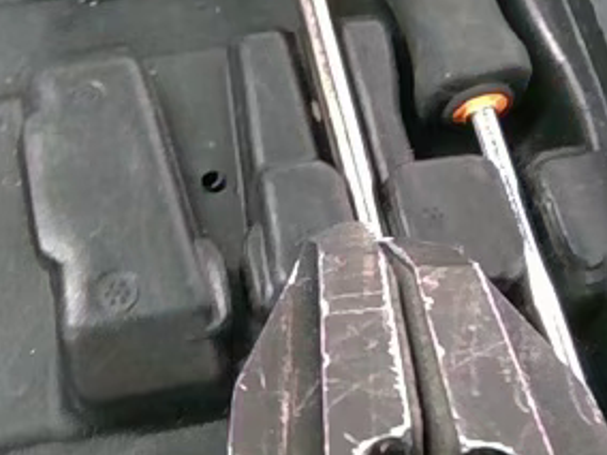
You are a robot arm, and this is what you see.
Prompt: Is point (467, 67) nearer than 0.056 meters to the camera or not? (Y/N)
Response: N

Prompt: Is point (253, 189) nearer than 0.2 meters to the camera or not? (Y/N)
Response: Y

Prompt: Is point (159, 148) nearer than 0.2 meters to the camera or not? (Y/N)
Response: Y

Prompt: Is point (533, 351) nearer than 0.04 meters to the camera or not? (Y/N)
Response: N

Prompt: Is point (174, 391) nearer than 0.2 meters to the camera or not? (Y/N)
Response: Y

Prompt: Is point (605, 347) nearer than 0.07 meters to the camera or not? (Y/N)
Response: N

